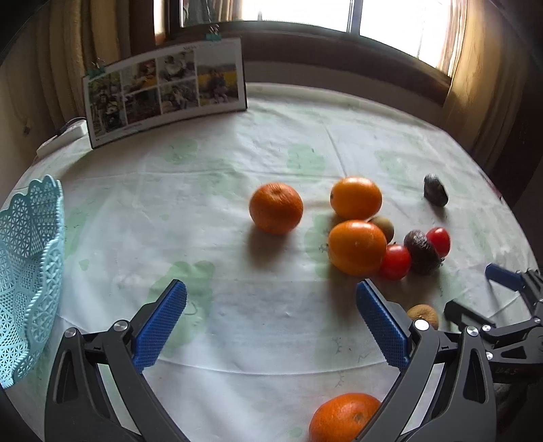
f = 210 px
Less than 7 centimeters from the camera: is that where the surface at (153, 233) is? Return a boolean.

false

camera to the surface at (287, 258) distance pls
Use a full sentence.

The camera sees the surface at (287, 258) at a depth of 14.7 centimeters.

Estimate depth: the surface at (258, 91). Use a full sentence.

The surface at (258, 91) lies at roughly 37.5 centimeters from the camera.

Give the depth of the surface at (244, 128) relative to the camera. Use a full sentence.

Relative to the camera, the surface at (244, 128) sits at a depth of 27.8 centimeters.

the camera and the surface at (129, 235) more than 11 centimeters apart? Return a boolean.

true

